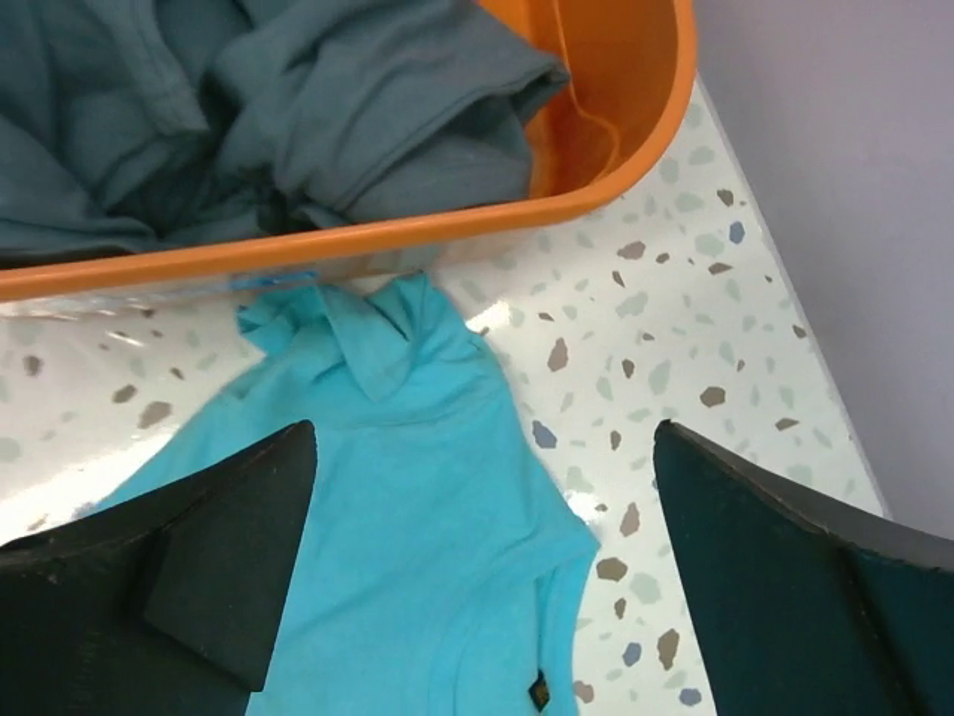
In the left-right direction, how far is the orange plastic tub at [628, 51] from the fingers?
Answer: 0.065 metres right
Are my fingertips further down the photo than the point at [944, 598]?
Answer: no
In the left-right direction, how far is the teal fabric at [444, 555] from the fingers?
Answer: 0.026 metres left
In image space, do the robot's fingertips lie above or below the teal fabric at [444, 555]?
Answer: above
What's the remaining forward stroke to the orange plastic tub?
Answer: ~0.198 metres
